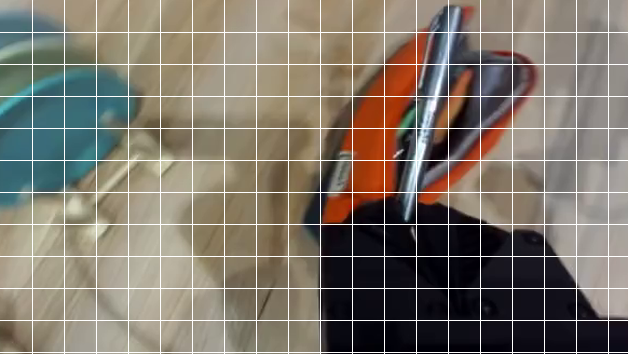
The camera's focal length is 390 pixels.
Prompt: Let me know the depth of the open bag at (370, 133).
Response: 30.6 cm

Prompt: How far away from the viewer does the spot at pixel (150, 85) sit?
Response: 33.2 cm

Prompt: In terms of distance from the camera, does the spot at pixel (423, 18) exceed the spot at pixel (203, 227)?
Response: yes

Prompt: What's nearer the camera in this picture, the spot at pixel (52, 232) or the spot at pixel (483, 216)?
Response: the spot at pixel (52, 232)

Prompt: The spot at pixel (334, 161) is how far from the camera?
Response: 36.1 cm

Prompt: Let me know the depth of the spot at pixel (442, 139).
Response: 35.6 cm

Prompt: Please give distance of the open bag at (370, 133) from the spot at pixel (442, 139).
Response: 8.8 cm

